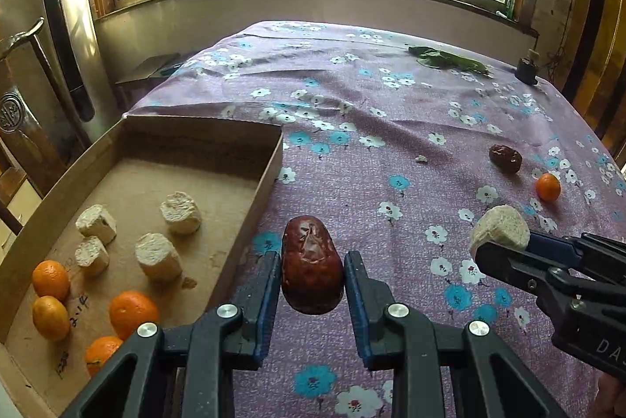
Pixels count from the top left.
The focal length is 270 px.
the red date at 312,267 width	2.6 cm
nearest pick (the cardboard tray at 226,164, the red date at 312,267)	the red date
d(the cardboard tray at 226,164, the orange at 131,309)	16.0 cm
